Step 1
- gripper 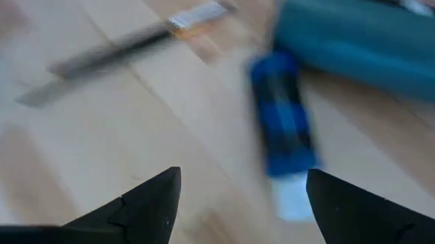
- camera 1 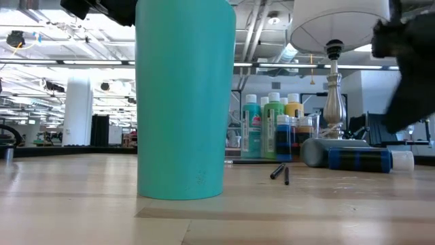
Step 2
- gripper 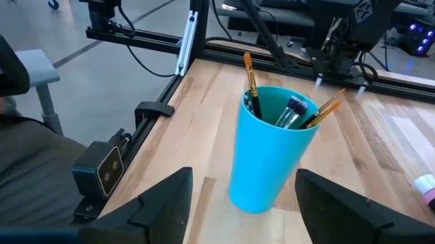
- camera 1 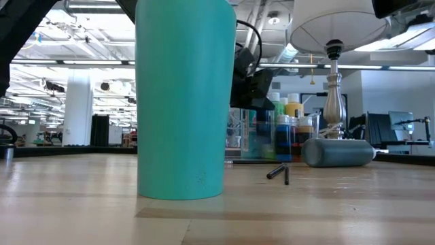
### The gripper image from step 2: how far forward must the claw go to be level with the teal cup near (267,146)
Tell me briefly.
Around 104 mm forward.

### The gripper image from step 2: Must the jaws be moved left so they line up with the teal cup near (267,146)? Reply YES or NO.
NO

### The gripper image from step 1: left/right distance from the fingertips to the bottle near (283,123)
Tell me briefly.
24 mm to the right, more or less.

